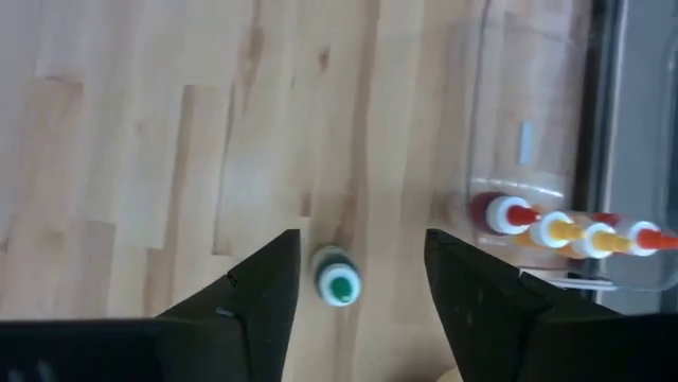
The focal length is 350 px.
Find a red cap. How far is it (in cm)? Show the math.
Position in the image: (521, 216)
Endpoints: (506, 215), (540, 215)
Apparent span = 540 − 506 = 34 px
True span ≈ 2.6 cm
Distance from the camera = focal length × true span ÷ apparent span = 350 × 2.6 ÷ 34 = 26.8 cm
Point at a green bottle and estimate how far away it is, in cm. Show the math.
Position in the image: (337, 276)
Endpoints: (316, 282), (356, 269)
Apparent span = √((356 − 316)² + (282 − 269)²) = 42 px
True span ≈ 3.0 cm
Distance from the camera = focal length × true span ÷ apparent span = 350 × 3.0 ÷ 42 = 25.0 cm
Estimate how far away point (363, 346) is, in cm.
33.4
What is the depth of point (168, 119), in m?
0.319
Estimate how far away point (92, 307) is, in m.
0.308
